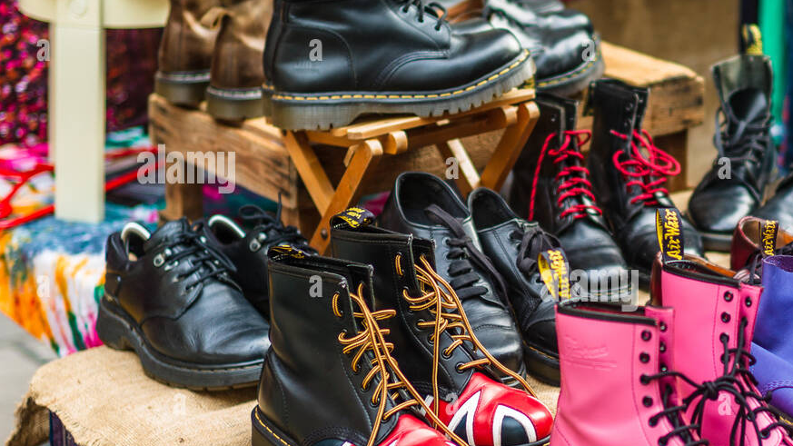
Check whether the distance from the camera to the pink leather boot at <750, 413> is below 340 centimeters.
yes

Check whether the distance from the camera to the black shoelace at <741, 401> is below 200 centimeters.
yes

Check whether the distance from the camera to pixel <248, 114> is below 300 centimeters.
yes

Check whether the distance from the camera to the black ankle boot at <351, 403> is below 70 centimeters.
no

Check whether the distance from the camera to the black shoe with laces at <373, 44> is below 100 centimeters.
no

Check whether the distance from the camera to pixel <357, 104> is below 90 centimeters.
no

